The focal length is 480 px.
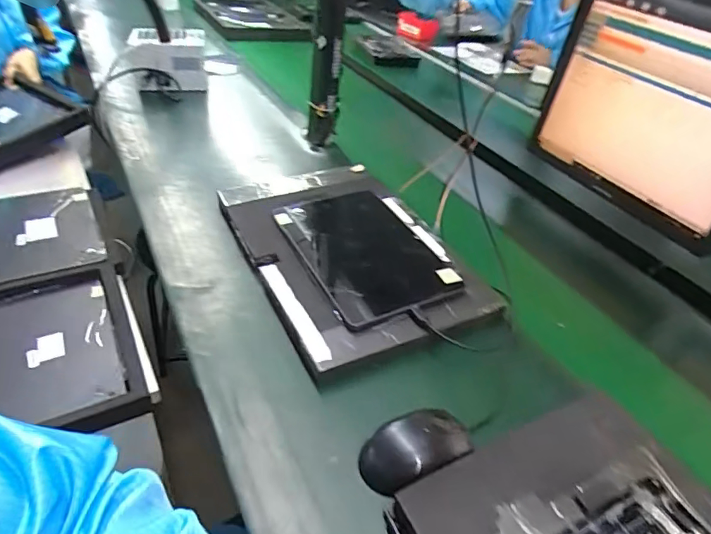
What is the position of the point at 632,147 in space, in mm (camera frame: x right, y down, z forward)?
(469, -202, 807)

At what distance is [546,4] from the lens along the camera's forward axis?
4.777 ft

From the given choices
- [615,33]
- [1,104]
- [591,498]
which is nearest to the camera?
[591,498]

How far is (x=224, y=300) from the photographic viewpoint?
58.5 centimetres

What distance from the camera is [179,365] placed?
4.111 ft

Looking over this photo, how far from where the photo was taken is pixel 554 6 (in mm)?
1485

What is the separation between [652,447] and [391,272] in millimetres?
324

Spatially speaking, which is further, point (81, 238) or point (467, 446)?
point (81, 238)

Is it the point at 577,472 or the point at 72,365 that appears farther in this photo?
the point at 72,365

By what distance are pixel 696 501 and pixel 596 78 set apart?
0.601 metres

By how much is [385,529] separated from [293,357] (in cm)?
19.0

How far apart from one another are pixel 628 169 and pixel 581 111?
0.141 metres

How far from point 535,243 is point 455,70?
2.939ft

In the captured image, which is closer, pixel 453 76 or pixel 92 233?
pixel 92 233

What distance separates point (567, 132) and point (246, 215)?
57.3 cm

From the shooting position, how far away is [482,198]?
3.283ft

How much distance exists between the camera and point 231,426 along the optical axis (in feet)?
1.495

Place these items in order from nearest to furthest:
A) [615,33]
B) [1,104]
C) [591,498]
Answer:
[591,498] → [615,33] → [1,104]

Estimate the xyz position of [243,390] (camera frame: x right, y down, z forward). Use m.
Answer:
(-0.115, 0.126, 0.489)

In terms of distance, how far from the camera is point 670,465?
451 millimetres

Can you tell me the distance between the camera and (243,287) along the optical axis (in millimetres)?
599

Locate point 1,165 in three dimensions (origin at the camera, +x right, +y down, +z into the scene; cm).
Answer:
(-67.2, -19.3, 90.6)

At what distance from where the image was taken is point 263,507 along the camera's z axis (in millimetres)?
408
